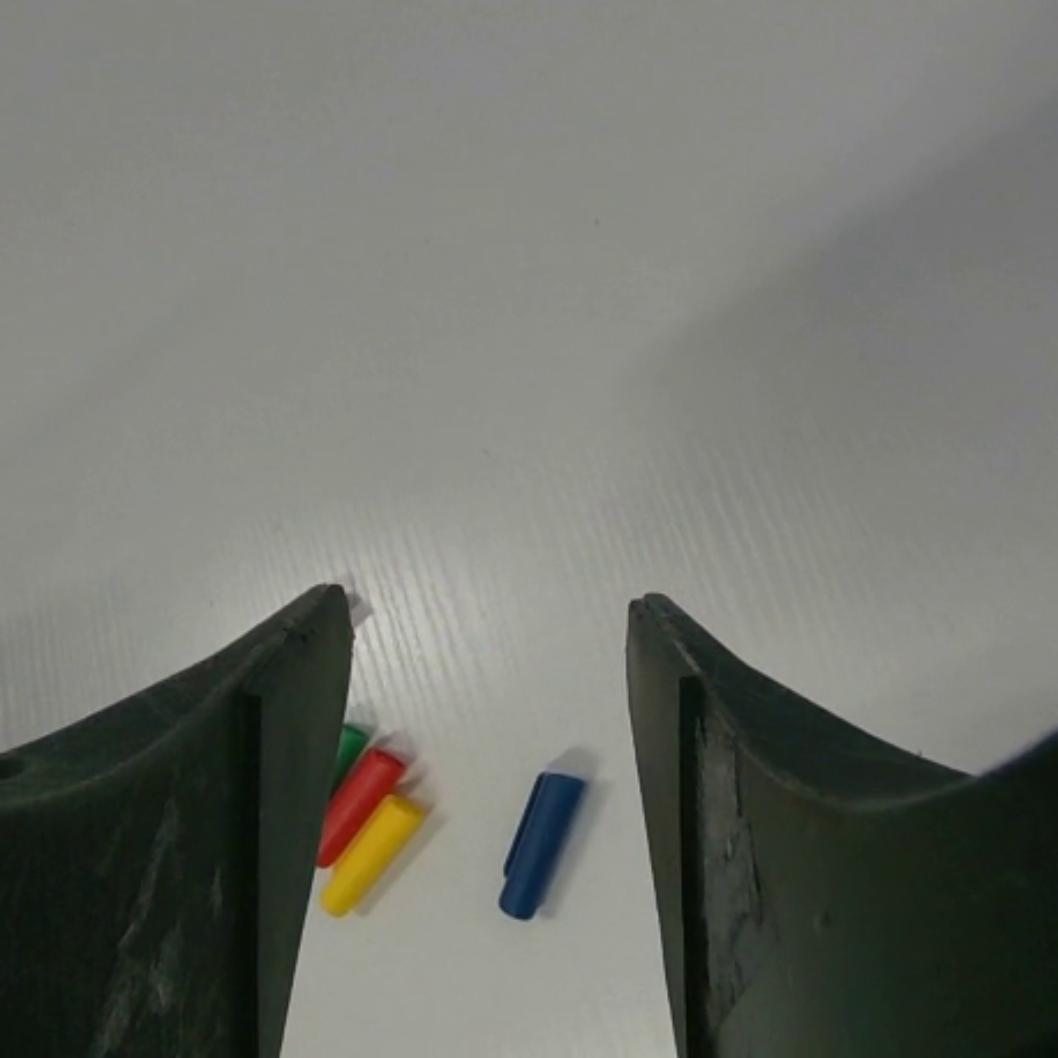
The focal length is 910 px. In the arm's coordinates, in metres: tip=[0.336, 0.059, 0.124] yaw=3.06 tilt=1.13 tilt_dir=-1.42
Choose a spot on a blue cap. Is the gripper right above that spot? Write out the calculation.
Blue cap: at (541, 842)
Spot straight below the gripper: (691, 633)
Offset right in the image ≈ -0.040 m
Offset up in the image ≈ -0.057 m
Image right, in the arm's axes = (cos(yaw), sin(yaw)) = (cos(3.06), sin(3.06)) = (-0.997, 0.082)
Image up, in the arm's axes = (-sin(yaw), cos(yaw)) = (-0.082, -0.997)
Move = offset right * image right + offset up * image up = -0.040 * (-0.997, 0.082) + (-0.057) * (-0.082, -0.997) = (0.045, 0.054) m
Target = tip + move = (0.336, 0.059) + (0.045, 0.054) = (0.381, 0.113) m
Distance to move = sqrt(0.045^2 + 0.054^2) = 0.070 m
Lined up (within 0.02 m)? 0.070 >= 0.02, so no
